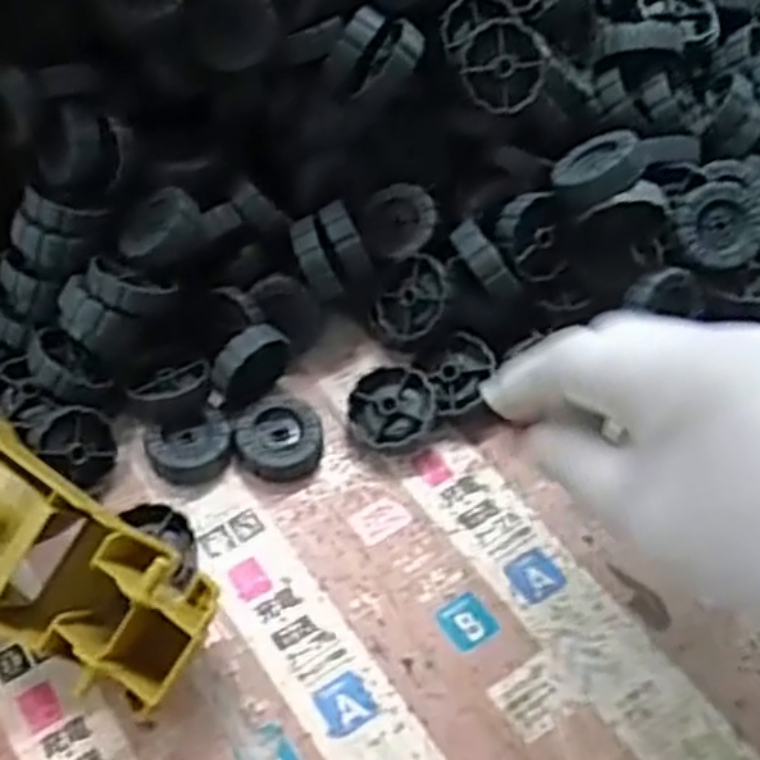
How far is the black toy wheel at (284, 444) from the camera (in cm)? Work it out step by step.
Edge pixels: (232, 438), (324, 438)
Real span ≈ 4.1 cm
Span in pixels = 324 - 232 = 92 px
Focal length ≈ 950 px
Distance from the camera = focal length * real span / span in pixels = 950 * 4.1 / 92 = 42.3 cm
